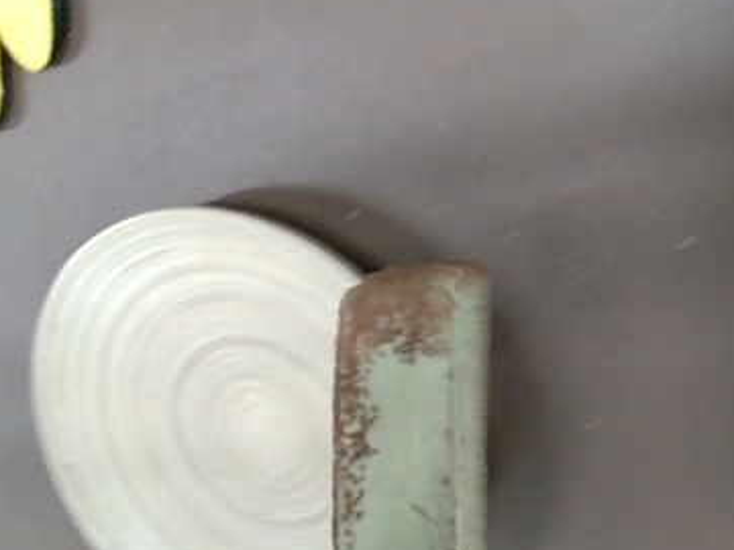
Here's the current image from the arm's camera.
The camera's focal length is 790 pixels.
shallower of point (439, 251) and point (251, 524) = Point (439, 251)
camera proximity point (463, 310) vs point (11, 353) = Point (463, 310)
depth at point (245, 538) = 525 mm
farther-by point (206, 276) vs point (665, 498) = 70 mm
